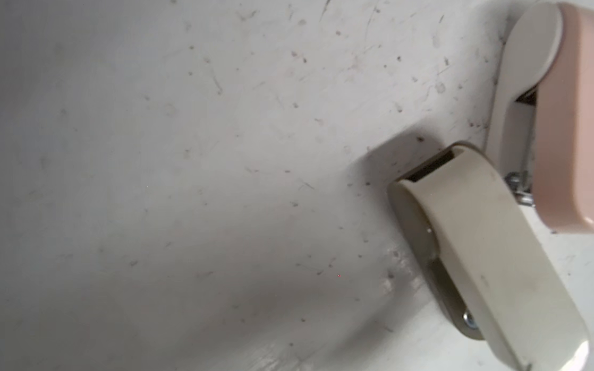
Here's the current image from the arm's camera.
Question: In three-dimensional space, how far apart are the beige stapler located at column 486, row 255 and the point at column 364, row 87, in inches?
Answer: 2.5 inches.

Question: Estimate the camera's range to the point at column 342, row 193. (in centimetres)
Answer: 12.1 centimetres.

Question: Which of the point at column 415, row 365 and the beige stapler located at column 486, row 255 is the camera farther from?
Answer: The point at column 415, row 365.

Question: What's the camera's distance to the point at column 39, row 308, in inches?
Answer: 4.7 inches.

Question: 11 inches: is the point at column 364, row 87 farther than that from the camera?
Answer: No.

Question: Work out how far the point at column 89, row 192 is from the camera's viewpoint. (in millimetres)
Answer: 118 millimetres.

